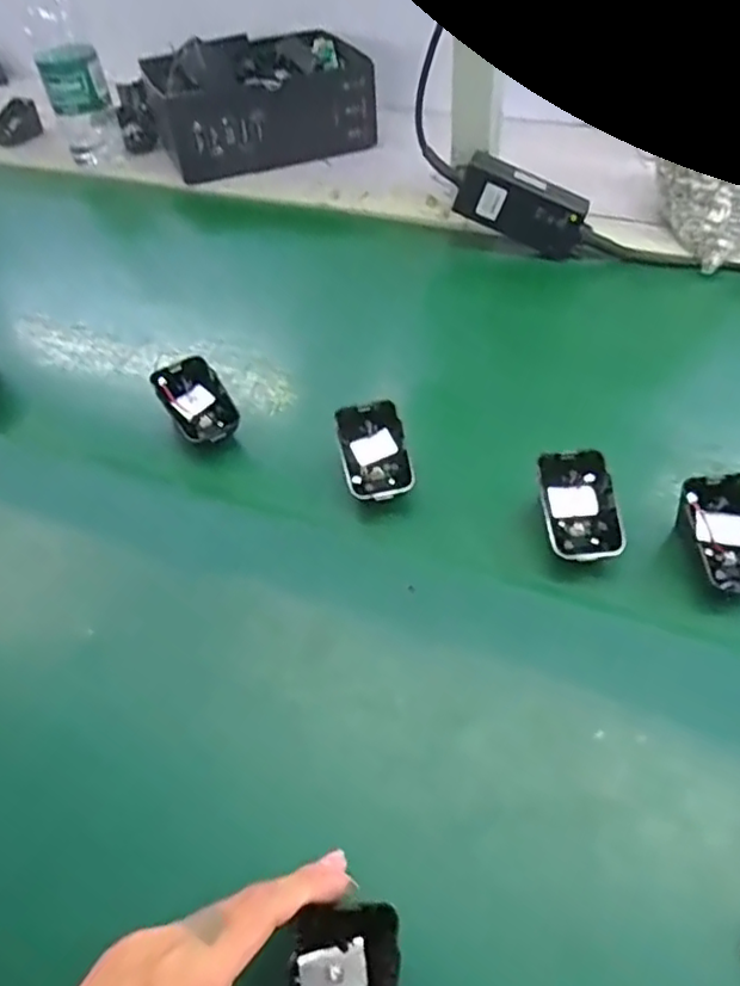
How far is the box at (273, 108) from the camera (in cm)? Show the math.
Endpoints: (151, 113), (374, 70)
Real span: about 26.9 cm
Apparent span = sqrt((374 - 151)^2 + (113 - 70)^2) = 227 px
Focal length: about 700 px
Distance from the camera = focal length * real span / apparent span = 700 * 26.9 / 227 = 83.0 cm
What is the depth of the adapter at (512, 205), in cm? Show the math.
Endpoints: (461, 178), (581, 235)
Real span: about 12.0 cm
Apparent span = sqrt((581 - 461)^2 + (235 - 178)^2) = 133 px
Distance from the camera = focal length * real span / apparent span = 700 * 12.0 / 133 = 63.2 cm
